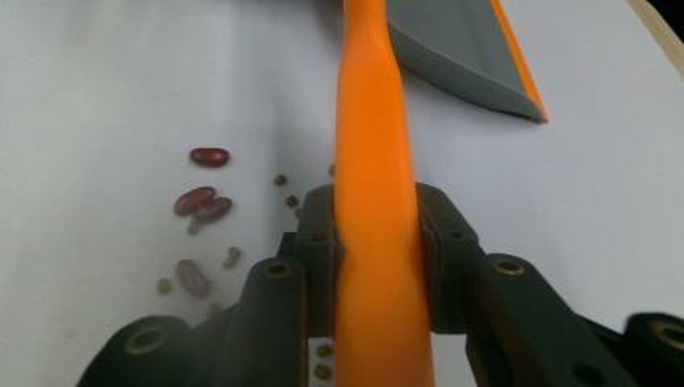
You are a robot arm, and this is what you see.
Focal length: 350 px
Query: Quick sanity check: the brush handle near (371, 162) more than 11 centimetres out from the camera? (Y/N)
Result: N
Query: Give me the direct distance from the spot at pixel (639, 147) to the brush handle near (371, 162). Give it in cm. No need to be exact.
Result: 25 centimetres
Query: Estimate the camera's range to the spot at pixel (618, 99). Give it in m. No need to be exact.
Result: 0.26 metres
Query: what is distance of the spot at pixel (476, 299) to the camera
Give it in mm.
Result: 70 millimetres
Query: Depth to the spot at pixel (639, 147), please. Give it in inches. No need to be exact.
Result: 9 inches
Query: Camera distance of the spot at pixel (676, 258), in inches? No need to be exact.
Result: 8 inches
